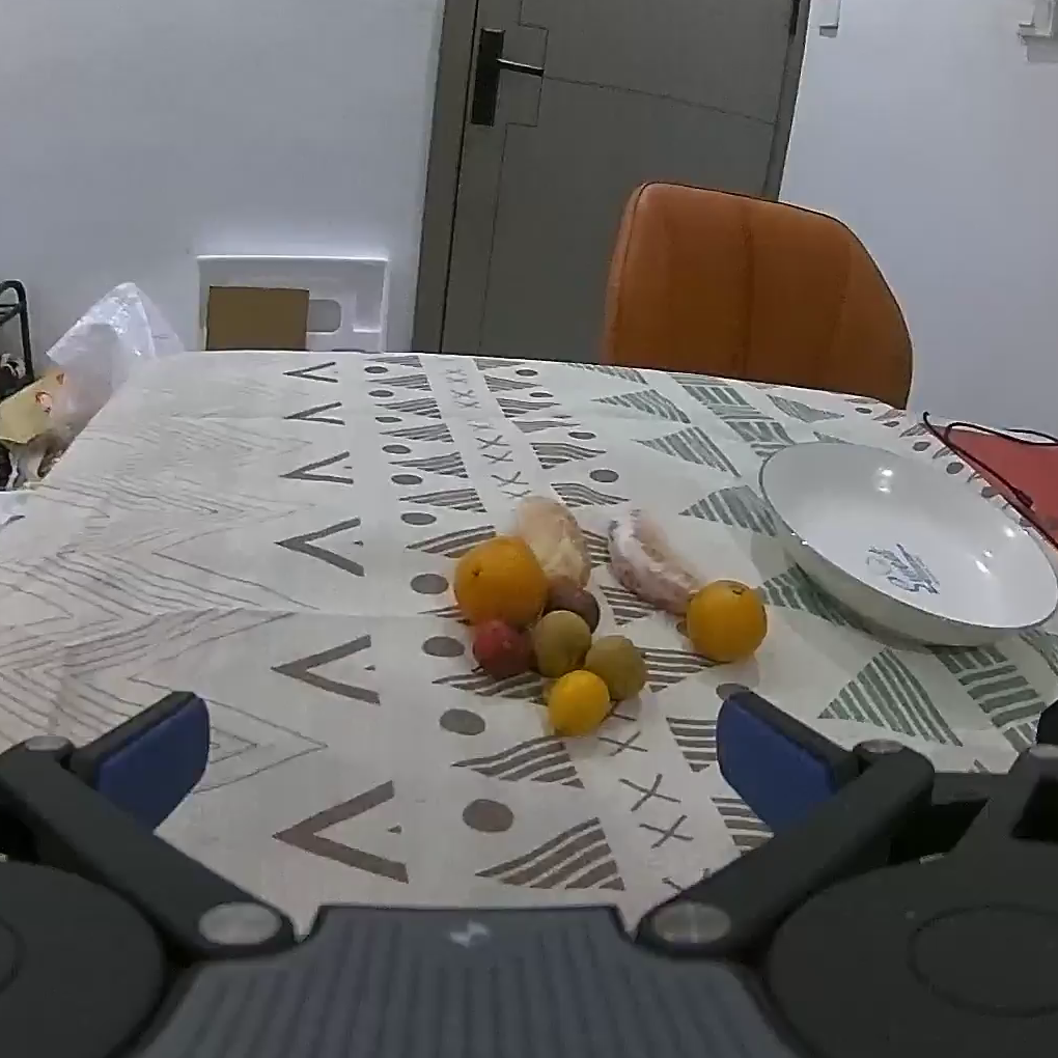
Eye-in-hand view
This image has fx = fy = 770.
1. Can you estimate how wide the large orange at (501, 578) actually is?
approximately 1.6 inches
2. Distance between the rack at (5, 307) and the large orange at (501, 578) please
approximately 69.8 inches
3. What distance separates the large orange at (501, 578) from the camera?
approximately 13.0 inches
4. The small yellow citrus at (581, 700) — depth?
approximately 11.5 inches
